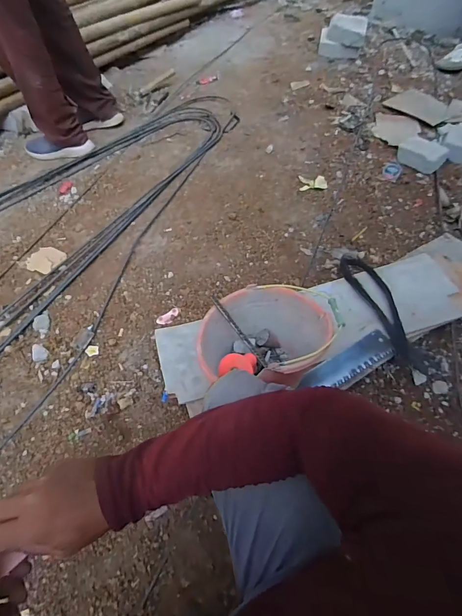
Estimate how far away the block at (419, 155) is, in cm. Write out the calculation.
Edges: (398, 145), (442, 165)
Physical span ~ 20.0 cm
Apparent span = sqrt((442 - 398)**2 + (165 - 145)**2) = 48 px
Focal length ~ 350 px
Depth = focal length * physical span / apparent span = 350 * 20.0 / 48 = 145.8 cm
